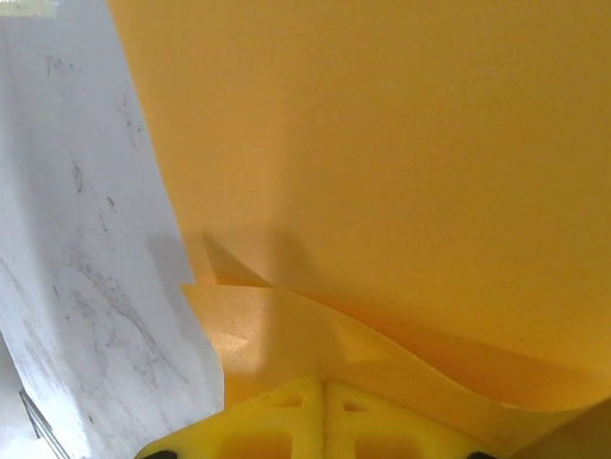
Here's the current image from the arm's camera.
Is the surface at (507, 33) in front of the surface at (381, 352), as seen from the camera? -> Yes
Which is farther out, the surface at (397, 231) or the surface at (173, 420)? -> The surface at (173, 420)
Report the depth value at the surface at (406, 454). (in cm) -> 7.0 cm
Checking: how far is the surface at (397, 231) from the surface at (381, 352), in cm? -> 2.2 cm
distance from the surface at (8, 177) to the surface at (406, 454), in cm? -> 25.2 cm
Along the viewing direction, how far away is the surface at (8, 177), in cm? -> 24.7 cm
